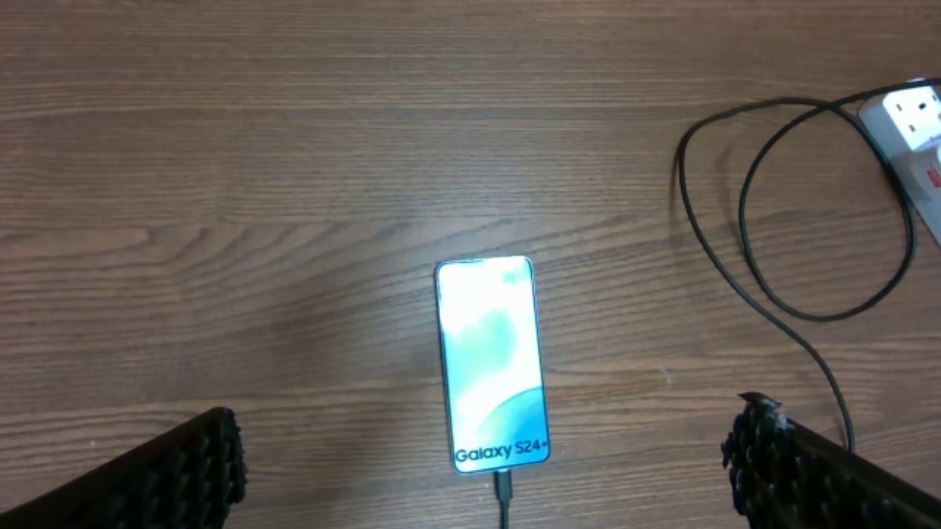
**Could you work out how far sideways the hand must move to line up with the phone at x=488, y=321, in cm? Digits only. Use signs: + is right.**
1.3

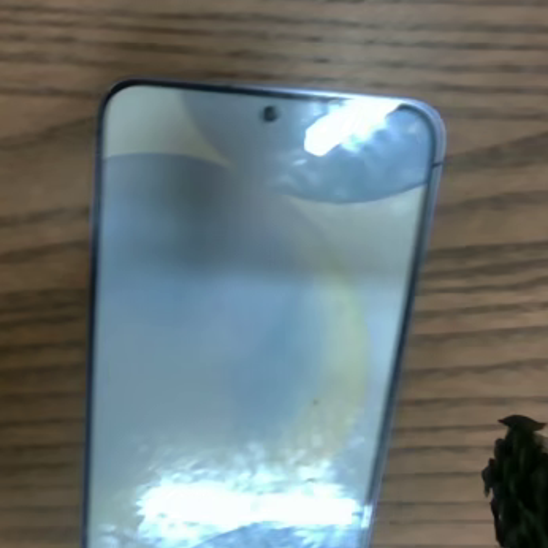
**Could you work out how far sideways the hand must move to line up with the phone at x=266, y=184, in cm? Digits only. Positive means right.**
1.3

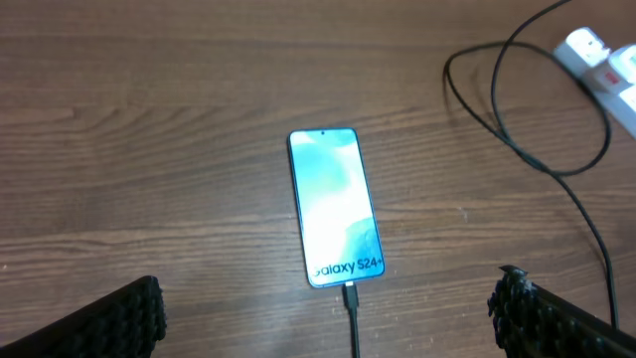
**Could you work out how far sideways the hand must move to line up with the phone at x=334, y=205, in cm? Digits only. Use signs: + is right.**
1.6

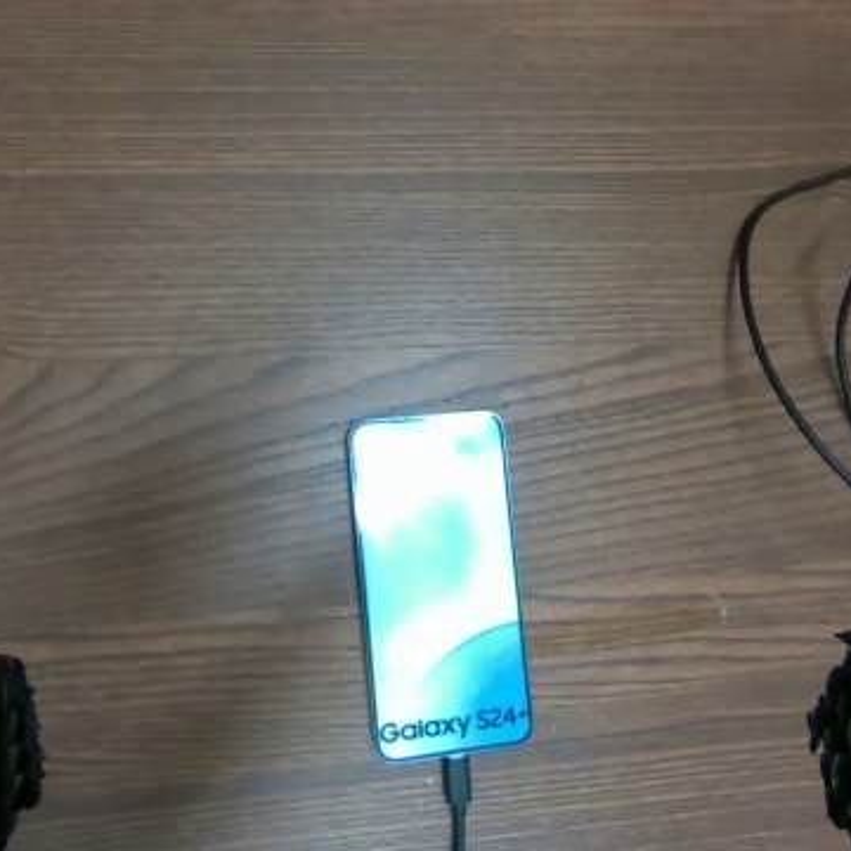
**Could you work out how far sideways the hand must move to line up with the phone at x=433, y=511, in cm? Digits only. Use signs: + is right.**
1.3

